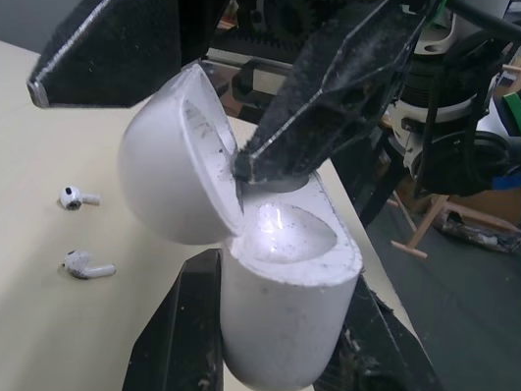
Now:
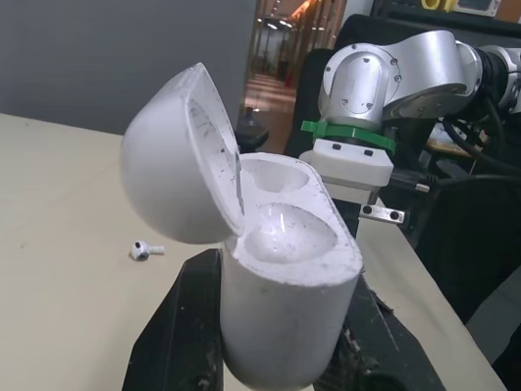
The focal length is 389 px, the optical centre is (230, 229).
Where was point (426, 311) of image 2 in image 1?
hidden
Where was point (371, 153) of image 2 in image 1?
hidden
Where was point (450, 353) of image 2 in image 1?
hidden
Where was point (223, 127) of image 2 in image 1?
on the gripper
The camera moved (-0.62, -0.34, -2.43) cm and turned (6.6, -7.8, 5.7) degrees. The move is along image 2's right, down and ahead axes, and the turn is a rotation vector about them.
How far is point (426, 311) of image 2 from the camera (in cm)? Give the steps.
Match in image 1: hidden, so can't triangulate
Estimated depth ≈ 34.2 cm
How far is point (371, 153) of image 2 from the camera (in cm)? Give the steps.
Match in image 1: hidden, so can't triangulate
Estimated depth ≈ 25.4 cm
